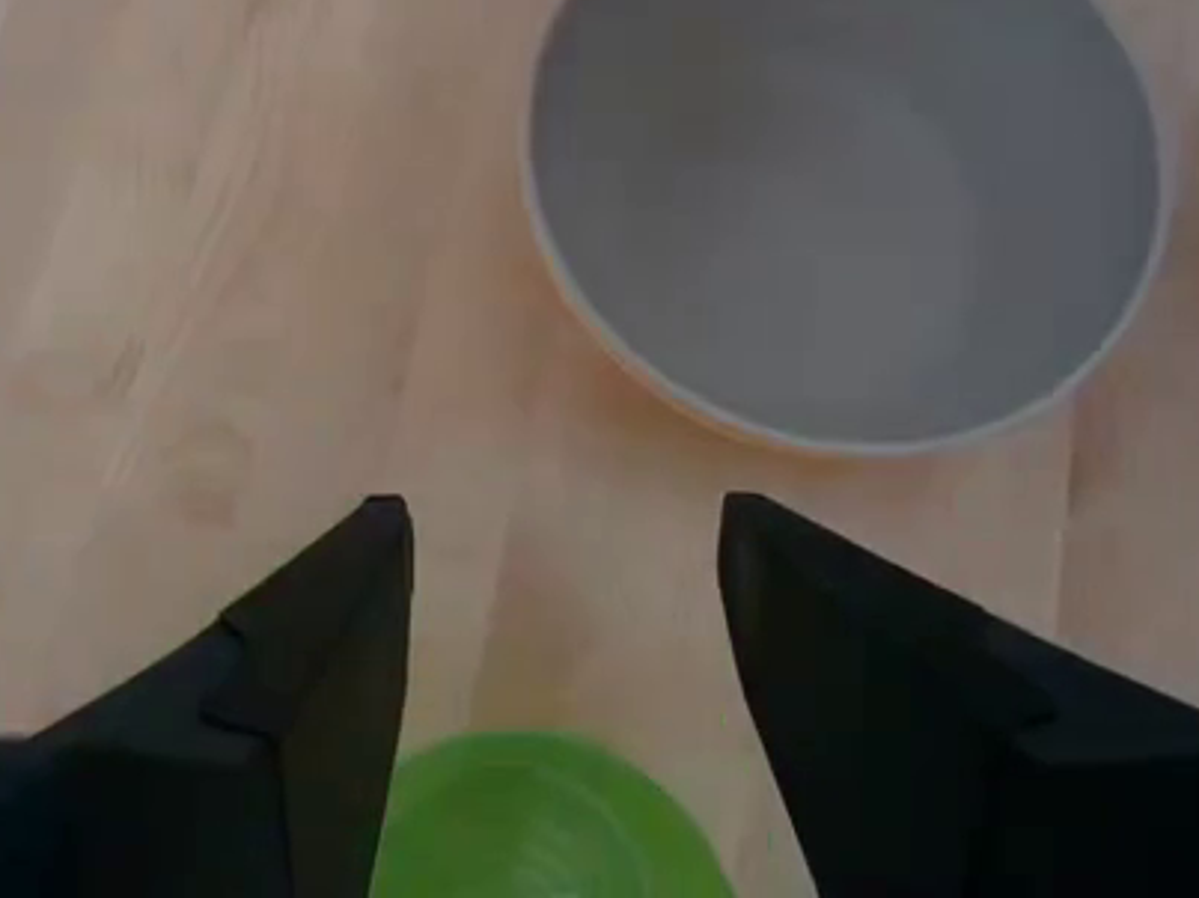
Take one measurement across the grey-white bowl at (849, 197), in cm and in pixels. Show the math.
Real size ~ 16.8 cm
Edge pixels: (531, 131), (1155, 258)
Apparent size = sqrt((1155 - 531)**2 + (258 - 131)**2) = 637 px
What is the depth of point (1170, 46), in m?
0.345
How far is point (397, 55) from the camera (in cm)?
34.3
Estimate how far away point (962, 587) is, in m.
0.305
